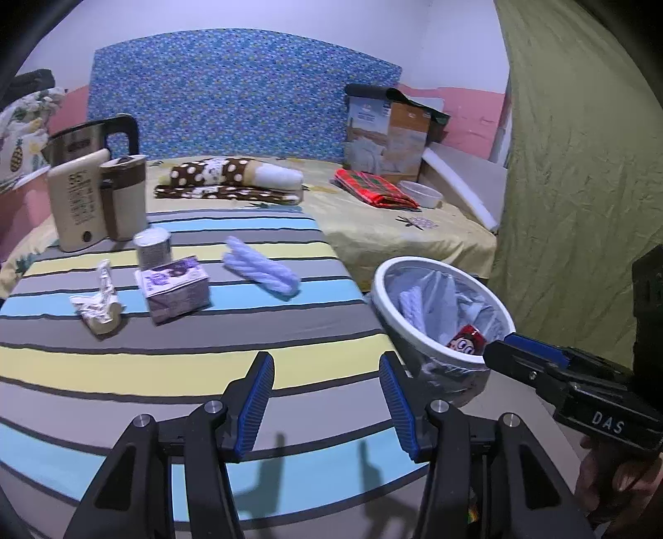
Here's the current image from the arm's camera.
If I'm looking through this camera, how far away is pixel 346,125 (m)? The camera is 1.353 m from pixel 346,125.
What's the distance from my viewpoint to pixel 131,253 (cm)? 30.1 cm.
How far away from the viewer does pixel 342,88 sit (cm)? Approximately 118.8 cm.
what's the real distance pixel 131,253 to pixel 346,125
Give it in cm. About 149.2 cm apart.
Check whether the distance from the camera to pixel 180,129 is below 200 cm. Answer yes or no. yes
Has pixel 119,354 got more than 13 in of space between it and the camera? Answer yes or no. no
